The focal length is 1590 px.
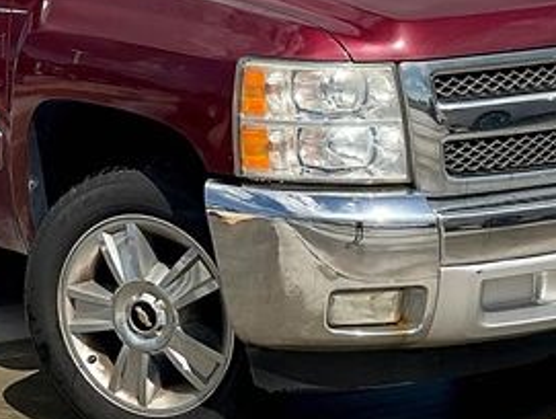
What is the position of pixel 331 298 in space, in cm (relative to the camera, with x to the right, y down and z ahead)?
(13, 22, 400)

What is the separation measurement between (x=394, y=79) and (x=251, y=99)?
369mm

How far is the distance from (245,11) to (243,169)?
421 millimetres

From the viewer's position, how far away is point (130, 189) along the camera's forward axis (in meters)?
4.42

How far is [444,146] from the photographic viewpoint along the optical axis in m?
4.05

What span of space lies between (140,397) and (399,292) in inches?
35.6

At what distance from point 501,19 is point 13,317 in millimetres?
2622

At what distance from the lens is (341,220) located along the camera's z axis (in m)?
3.94

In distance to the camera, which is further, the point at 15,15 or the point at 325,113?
the point at 15,15

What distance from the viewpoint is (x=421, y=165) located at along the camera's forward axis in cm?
402

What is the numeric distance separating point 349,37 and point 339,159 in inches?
12.1

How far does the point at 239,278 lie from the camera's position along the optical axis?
4077mm

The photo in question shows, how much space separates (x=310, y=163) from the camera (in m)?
4.04

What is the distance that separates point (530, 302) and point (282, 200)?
0.70 metres

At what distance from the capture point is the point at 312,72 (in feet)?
13.1

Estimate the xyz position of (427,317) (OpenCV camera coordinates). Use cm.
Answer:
(37, 27, 402)

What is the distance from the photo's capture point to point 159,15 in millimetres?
4341

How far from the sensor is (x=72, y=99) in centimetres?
458

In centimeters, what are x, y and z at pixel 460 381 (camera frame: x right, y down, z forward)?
(58, 55, 518)
